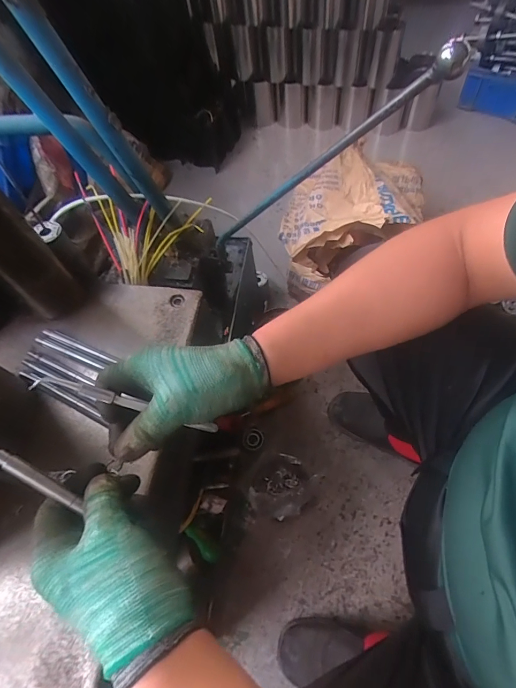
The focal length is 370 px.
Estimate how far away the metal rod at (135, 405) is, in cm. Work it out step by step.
Endpoints: (34, 380), (218, 427)
True size ≈ 15.7 cm
Size in the image = √((218 − 34)² + (427 − 380)²) = 190 px
Depth = focal length × true size / size in the image = 370 × 15.7 / 190 = 30.6 cm
